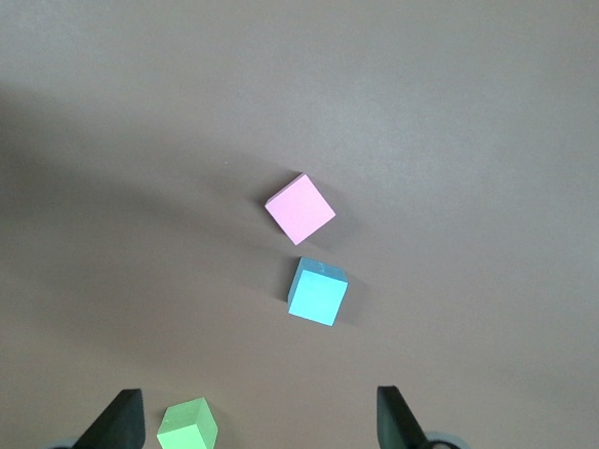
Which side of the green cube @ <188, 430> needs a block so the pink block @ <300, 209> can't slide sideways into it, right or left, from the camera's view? right
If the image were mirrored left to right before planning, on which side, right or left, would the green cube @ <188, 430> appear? right
